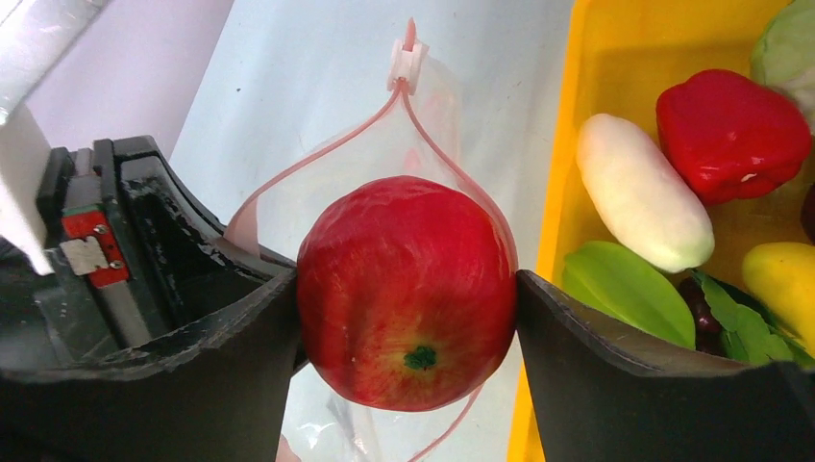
right or left: which way should the yellow plastic tray at (615,58) be moved, in this photo, to come into line with the gripper?
Answer:
left
Vertical direction only, in the image: which way is the red pepper from the smooth white radish, up or down?
Answer:
up
Assuming the gripper stays put, which way should the red pepper be moved to align with it? Answer left or right.
Answer:
left
Would the gripper be moving toward the smooth white radish if it traveled left?
Answer:
no
Is the yellow plastic tray at (615,58) down or up from the smooth white radish, going by the image?
Answer:
up
